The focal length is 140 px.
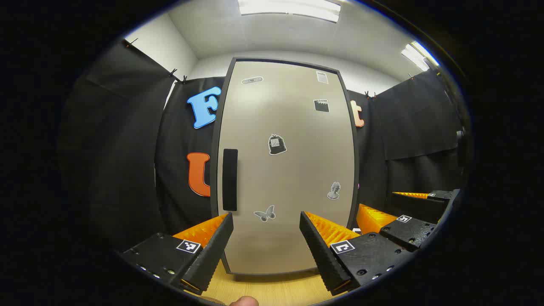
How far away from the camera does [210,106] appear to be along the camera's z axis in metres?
0.698

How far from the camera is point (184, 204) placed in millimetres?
664

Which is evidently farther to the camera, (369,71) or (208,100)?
(369,71)

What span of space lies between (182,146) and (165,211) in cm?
54.7

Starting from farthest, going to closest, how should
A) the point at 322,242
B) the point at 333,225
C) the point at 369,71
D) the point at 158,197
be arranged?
1. the point at 369,71
2. the point at 158,197
3. the point at 333,225
4. the point at 322,242

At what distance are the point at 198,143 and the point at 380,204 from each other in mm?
1311

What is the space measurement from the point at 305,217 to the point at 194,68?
70.47 inches

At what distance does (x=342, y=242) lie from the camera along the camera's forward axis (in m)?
0.065

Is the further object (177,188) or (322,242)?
(177,188)

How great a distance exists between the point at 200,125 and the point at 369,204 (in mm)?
1227

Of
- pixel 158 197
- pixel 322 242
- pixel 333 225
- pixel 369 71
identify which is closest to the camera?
pixel 322 242

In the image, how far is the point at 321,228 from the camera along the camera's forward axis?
101 mm

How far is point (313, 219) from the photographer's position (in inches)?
4.73

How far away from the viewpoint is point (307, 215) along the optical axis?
134 mm

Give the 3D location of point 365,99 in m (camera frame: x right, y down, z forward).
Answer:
(0.704, -0.460, 0.750)

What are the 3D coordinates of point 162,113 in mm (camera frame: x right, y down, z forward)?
(-748, -321, 686)

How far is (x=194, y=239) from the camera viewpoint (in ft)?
0.242

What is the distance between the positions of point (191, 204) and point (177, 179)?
18.9cm

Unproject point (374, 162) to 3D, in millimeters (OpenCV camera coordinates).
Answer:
(688, 60, 709)

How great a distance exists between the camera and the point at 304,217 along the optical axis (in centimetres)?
12.9

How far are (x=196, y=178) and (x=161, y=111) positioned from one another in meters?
0.610

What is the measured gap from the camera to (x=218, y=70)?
42.27 inches

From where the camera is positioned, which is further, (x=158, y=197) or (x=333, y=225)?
(x=158, y=197)
